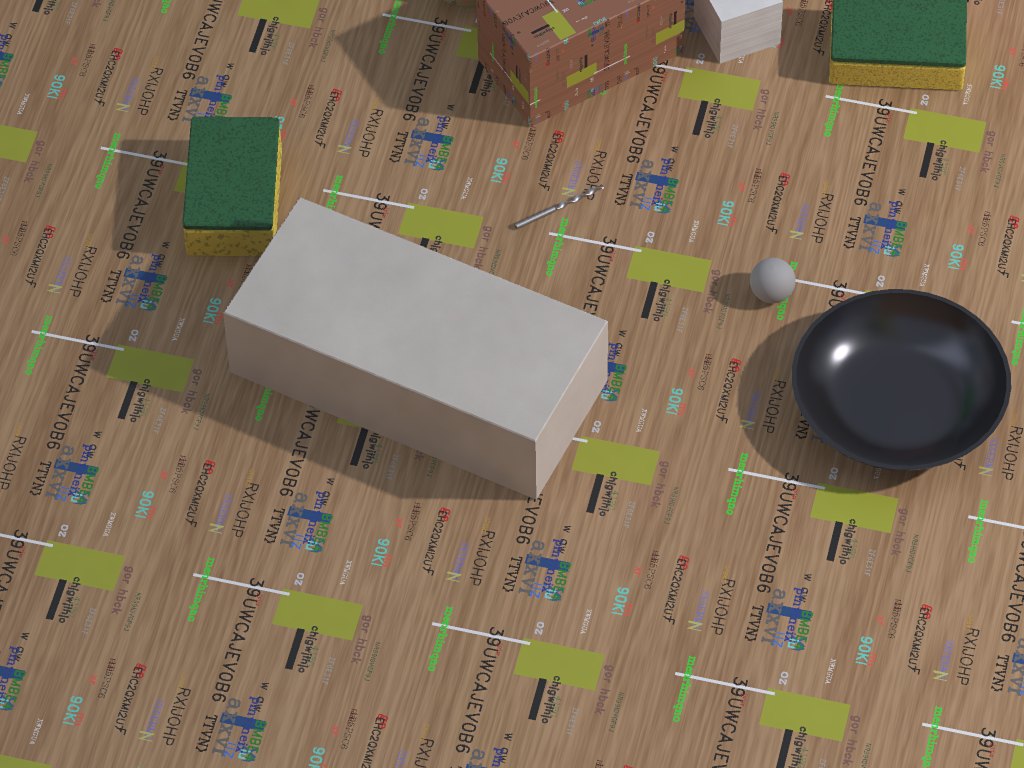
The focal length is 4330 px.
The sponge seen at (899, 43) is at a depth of 2.92m.
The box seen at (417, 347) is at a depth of 2.74m.
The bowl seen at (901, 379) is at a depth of 2.80m.
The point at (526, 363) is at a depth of 2.73m.
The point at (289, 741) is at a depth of 2.66m.
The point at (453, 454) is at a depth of 2.76m.
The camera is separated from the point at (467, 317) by 2.75m.
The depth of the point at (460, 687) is 2.68m.
